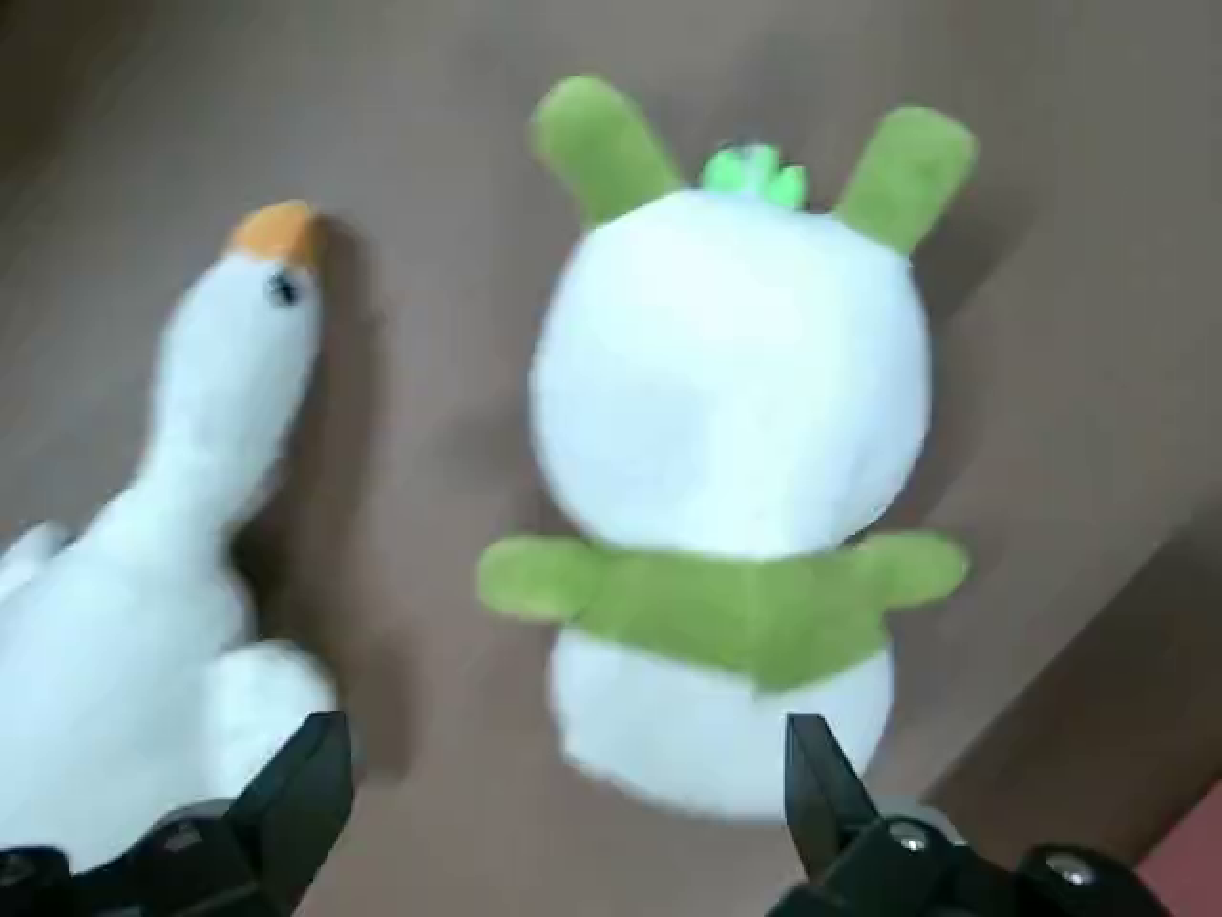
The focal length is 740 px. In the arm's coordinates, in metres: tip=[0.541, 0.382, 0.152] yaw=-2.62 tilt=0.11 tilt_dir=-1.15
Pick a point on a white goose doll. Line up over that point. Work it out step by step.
White goose doll: at (165, 535)
Spot straight below the gripper: (584, 633)
Error right in the image ≈ -0.138 m
Error up in the image ≈ 0.031 m
Image right, in the arm's axes = (cos(yaw), sin(yaw)) = (cos(-2.62), sin(-2.62)) = (-0.867, -0.498)
Image up, in the arm's axes = (-sin(yaw), cos(yaw)) = (0.498, -0.867)
Move = error right × image right + error up × image up = -0.138 × (-0.867, -0.498) + 0.031 × (0.498, -0.867) = (0.135, 0.042) m
Goal = tip + move = (0.541, 0.382) + (0.135, 0.042) = (0.676, 0.424) m
Distance to move = √(0.135² + 0.042²) = 0.141 m
Lined up before moving (within 0.02 m)? 0.141 ≥ 0.02, so no
